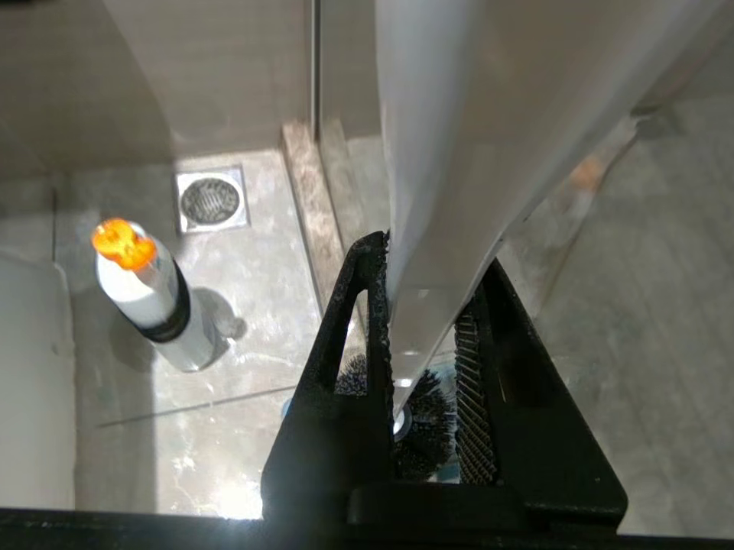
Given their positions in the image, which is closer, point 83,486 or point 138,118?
point 83,486

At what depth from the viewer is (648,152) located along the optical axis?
825mm

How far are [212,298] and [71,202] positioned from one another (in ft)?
0.820

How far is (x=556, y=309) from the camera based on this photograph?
2.237ft

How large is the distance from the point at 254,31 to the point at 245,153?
0.215 meters

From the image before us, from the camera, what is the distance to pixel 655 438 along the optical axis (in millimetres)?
617

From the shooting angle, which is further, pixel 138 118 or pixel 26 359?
pixel 138 118

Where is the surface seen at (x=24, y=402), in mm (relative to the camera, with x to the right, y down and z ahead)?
(-340, 127, 486)

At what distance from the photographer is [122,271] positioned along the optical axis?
39.8 centimetres

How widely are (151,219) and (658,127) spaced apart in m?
0.845

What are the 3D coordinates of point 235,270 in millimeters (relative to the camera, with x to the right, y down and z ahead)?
(-178, -8, 662)

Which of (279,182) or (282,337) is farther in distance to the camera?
(279,182)

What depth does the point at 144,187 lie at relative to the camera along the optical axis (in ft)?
2.302

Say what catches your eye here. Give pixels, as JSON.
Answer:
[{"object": "brush handle", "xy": [445, 192]}]

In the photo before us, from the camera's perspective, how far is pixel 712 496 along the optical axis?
59.9 cm

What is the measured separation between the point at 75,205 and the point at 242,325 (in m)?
0.299

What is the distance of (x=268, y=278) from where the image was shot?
65.9 centimetres

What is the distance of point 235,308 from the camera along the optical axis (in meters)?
0.640
